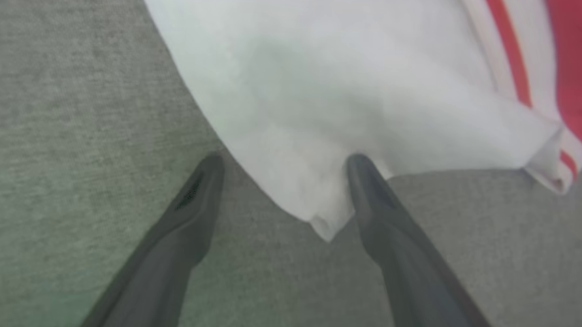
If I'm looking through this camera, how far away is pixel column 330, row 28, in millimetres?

It's roughly 84mm from the lens.

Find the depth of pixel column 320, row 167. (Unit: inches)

It's about 3.9in away.

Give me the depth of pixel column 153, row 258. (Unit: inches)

It's about 2.7in away.

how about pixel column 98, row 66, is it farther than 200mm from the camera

No.

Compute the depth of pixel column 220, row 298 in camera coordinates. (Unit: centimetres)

9.7cm from the camera.

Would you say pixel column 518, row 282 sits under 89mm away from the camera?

No.

